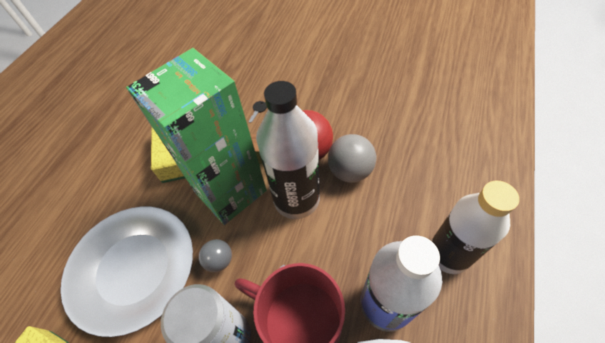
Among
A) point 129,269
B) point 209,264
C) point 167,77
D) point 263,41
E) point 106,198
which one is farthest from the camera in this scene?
point 263,41

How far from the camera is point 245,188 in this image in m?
0.46

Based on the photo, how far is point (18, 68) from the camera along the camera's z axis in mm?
683

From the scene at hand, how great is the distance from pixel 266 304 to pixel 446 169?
312 millimetres

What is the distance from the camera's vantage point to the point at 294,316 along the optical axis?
0.41 m

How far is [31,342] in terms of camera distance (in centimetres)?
37.5

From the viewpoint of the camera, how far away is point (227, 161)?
393mm

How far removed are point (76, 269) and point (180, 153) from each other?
24.6 centimetres

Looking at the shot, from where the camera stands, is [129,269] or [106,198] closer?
[129,269]

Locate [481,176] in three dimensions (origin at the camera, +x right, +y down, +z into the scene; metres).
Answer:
(0.253, 0.008, 0.494)

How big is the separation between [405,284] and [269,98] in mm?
196

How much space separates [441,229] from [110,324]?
1.299 feet

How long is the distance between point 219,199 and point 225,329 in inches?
6.60

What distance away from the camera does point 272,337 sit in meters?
0.40

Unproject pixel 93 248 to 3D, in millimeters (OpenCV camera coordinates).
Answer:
(-276, 101, 459)

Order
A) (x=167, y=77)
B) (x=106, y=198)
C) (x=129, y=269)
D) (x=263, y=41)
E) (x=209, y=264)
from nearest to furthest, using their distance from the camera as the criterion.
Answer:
(x=167, y=77) → (x=209, y=264) → (x=129, y=269) → (x=106, y=198) → (x=263, y=41)

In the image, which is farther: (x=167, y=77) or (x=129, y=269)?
(x=129, y=269)

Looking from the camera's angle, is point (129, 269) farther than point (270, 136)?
Yes

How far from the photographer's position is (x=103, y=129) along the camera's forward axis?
1.918ft

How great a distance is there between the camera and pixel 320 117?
485 millimetres

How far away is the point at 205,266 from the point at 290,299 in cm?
10.9

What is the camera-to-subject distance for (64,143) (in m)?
0.57

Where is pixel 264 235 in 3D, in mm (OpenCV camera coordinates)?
(-51, 85, 466)
